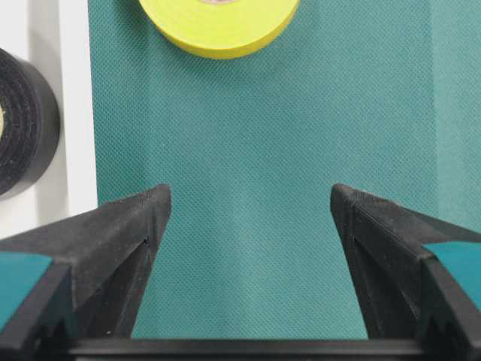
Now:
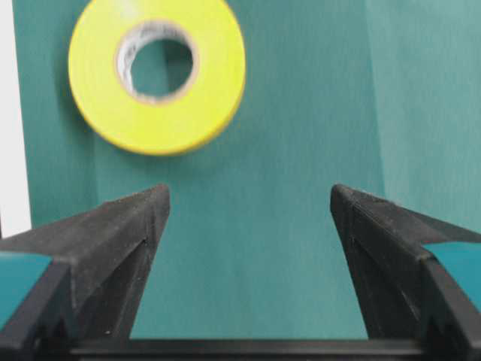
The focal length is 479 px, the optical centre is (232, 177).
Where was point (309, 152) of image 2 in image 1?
[361, 62]
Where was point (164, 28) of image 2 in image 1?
out of view
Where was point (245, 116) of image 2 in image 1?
[299, 23]
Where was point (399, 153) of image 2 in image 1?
[450, 68]
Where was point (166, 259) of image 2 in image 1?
[213, 161]
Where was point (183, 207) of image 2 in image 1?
[233, 111]
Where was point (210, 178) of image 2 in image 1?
[261, 84]
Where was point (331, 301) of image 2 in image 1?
hidden
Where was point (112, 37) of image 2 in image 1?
out of view
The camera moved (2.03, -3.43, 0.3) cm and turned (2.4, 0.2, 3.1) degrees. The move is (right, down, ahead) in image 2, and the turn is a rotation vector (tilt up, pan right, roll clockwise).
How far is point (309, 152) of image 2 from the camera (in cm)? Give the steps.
Match in image 1: (361, 62)
Lens distortion: small
Without the rotation = (361, 62) rotated by (-2.4, -0.2, -3.1) degrees = (352, 76)
Parallax in y = 76 - 152 = -76 px
Pixels from centre = 76 - 177 = -101 px
Depth = (focal length · move down - pixels from centre · move ahead) / parallax = (479 · (-3.43) - (-101) · 0.3) / (-76) = (-1642.97 - (-30.3)) / (-76) = -1612.67 / (-76) = 21.2 cm
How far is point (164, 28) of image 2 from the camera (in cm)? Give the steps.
Match in image 1: out of view, so can't triangulate
Depth ≈ 20.1 cm
